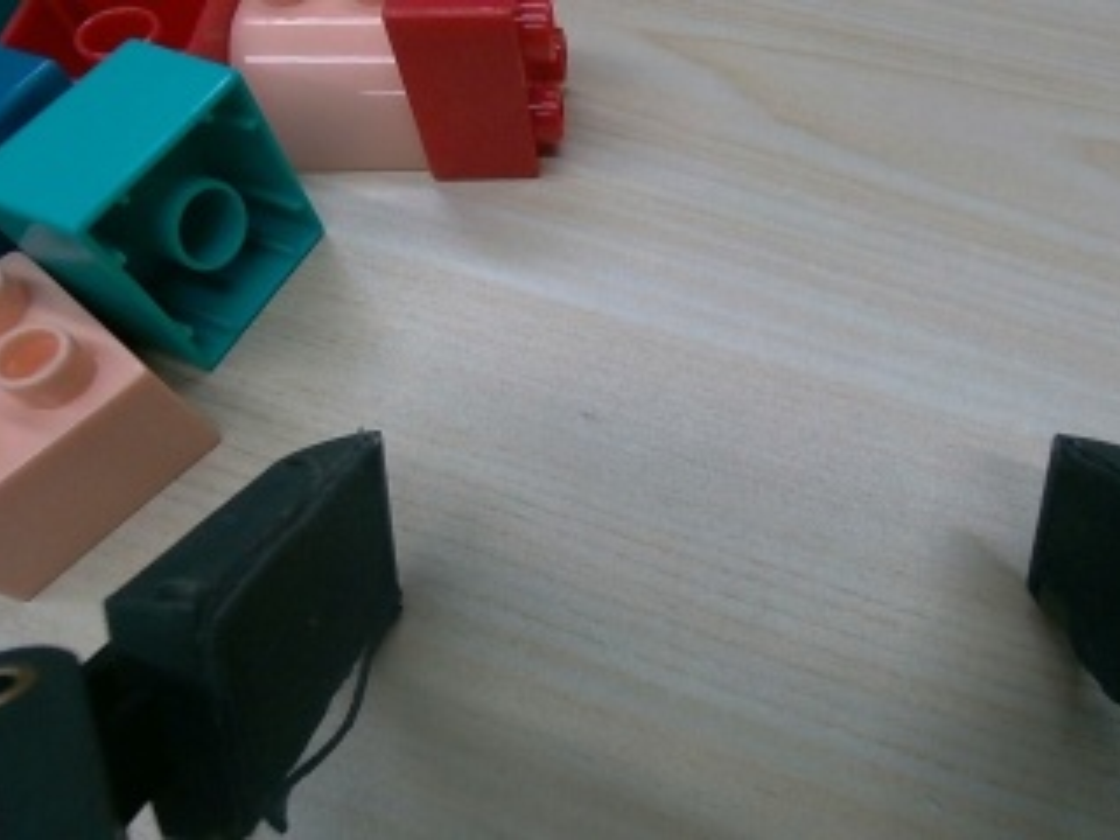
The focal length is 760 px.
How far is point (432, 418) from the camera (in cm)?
11.4
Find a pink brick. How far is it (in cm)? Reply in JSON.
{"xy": [12, 428], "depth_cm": 9.1}
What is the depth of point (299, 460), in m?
0.079
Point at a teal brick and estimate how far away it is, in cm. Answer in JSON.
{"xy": [152, 194], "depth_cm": 10.1}
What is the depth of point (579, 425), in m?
0.113
